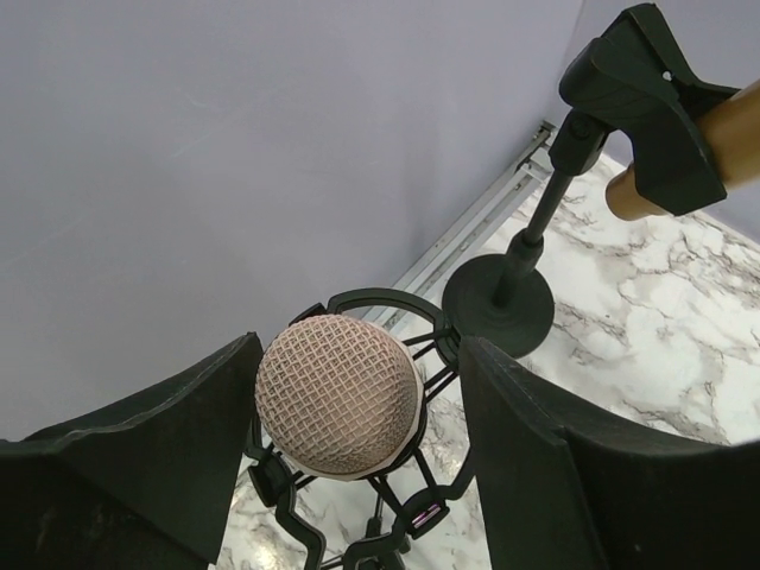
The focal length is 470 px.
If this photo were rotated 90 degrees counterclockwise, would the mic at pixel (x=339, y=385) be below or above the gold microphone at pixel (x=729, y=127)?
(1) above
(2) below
(2) below
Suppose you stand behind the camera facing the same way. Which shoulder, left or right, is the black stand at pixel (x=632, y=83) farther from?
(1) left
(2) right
(1) left
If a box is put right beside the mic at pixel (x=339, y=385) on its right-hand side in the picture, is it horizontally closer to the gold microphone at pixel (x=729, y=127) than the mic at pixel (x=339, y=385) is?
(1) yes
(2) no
(1) yes
